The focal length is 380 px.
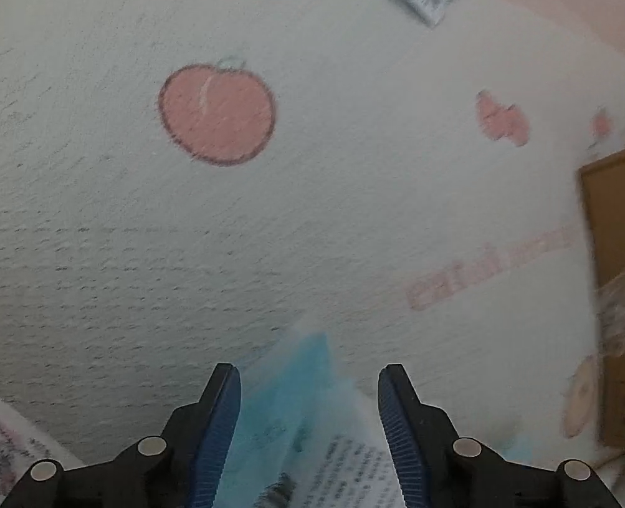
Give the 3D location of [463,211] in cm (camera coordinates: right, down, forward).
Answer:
(9.0, -2.6, 21.6)

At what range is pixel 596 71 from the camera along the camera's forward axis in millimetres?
336

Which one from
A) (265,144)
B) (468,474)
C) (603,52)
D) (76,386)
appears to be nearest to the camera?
(468,474)

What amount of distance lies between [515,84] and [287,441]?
0.997 ft

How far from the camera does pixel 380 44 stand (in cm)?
21.5

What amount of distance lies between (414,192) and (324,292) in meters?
0.077

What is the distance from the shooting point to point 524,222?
0.776ft

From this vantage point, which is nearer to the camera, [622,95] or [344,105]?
[344,105]

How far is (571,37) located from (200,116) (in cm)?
44.1

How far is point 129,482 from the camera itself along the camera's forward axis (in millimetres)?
59

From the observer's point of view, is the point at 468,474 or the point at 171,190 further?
the point at 171,190

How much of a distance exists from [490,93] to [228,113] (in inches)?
7.64

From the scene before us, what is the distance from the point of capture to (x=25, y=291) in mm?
128

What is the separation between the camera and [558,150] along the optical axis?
269mm

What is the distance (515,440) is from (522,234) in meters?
0.139

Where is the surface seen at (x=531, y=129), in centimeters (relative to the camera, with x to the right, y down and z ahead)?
(17.2, -10.1, 25.8)

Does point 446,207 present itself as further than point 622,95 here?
No

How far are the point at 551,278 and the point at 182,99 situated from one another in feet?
0.860

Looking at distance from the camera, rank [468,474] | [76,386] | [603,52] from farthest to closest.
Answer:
[603,52] > [76,386] > [468,474]

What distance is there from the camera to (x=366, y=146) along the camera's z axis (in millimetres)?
197

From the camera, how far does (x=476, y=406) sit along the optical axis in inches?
7.78

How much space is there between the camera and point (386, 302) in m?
0.186

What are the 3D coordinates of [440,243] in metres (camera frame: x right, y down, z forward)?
(0.071, -0.006, 0.205)
